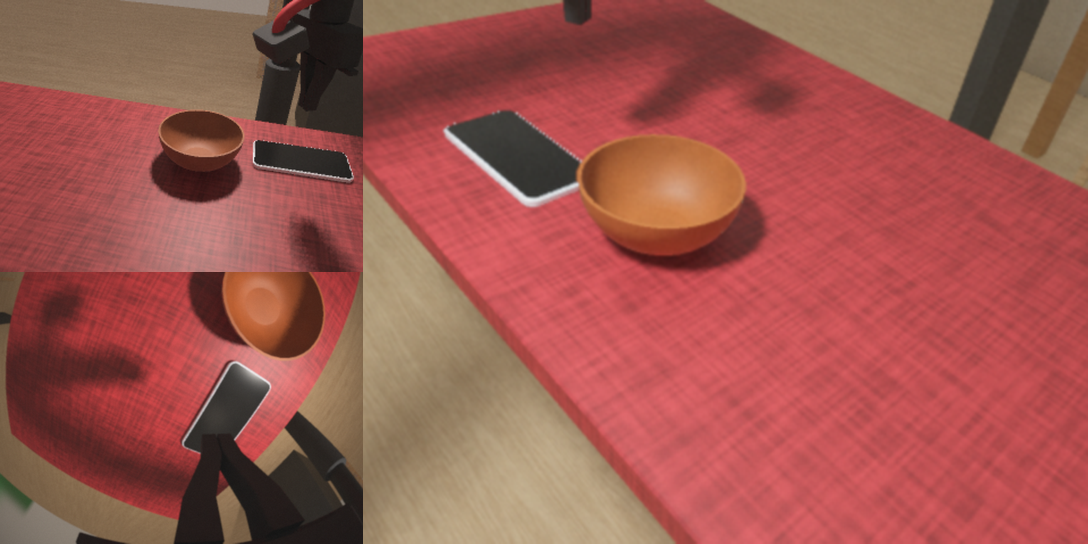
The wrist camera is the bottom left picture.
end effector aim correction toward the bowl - 10.6 centimeters right and 11.8 centimeters up
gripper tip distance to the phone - 13.4 centimeters
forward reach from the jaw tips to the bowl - 12.4 centimeters
